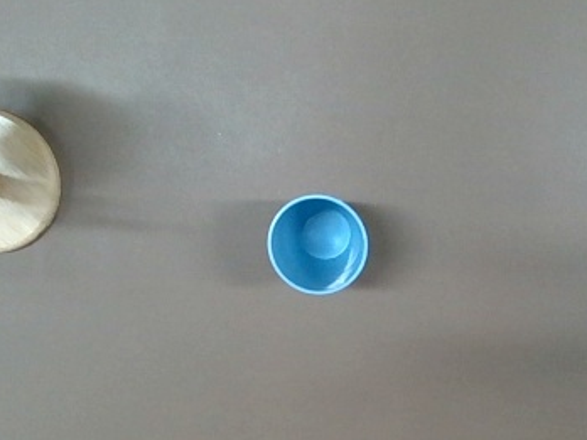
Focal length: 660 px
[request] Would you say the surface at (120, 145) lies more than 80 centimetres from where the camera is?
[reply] no
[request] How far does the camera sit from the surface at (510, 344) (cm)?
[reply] 60.5 centimetres
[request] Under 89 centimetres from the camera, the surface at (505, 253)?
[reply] yes
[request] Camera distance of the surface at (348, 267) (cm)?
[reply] 58.2 centimetres
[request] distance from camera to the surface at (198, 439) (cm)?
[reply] 64.3 centimetres
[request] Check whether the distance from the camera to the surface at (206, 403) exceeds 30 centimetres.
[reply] yes
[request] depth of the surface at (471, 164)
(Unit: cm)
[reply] 59.6 centimetres
